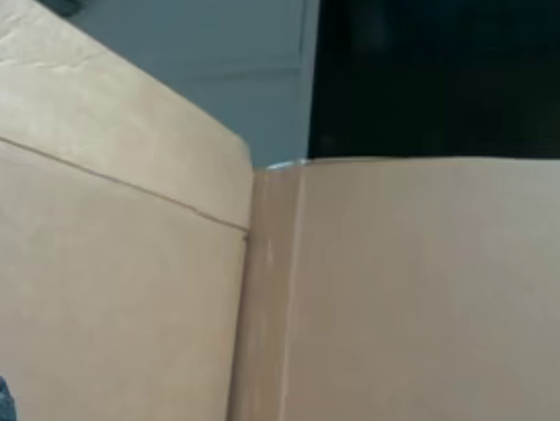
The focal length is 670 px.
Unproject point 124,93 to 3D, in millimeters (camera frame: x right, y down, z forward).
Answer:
(-182, -139, 807)

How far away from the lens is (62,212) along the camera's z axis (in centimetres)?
72.7

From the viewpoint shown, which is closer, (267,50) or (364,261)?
(364,261)

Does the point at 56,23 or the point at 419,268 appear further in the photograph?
the point at 419,268

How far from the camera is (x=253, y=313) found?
104.7cm

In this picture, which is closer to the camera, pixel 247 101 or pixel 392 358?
pixel 392 358

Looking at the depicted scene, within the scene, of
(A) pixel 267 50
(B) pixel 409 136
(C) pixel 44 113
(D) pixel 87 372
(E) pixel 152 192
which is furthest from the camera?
(A) pixel 267 50

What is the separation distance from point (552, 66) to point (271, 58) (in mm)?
1257

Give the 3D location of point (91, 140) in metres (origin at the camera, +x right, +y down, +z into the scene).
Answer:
(-0.206, -0.078, 0.760)

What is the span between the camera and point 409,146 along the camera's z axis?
274.0cm

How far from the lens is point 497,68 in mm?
2613

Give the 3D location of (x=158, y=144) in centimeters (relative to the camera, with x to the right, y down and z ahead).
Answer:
(-15.2, -8.5, 87.4)

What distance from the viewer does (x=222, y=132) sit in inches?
39.99

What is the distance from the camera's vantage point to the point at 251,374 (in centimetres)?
103.1

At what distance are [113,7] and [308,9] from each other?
3.813ft

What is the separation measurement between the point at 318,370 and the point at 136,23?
2.911m

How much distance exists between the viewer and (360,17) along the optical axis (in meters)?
2.955

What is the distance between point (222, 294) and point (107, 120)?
354mm

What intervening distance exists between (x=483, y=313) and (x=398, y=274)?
5.11 inches

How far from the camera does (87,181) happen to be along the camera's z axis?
0.760 m

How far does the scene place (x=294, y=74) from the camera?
3.009 metres

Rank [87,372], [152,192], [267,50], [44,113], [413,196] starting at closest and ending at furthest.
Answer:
[44,113], [87,372], [152,192], [413,196], [267,50]

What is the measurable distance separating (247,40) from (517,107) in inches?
51.85
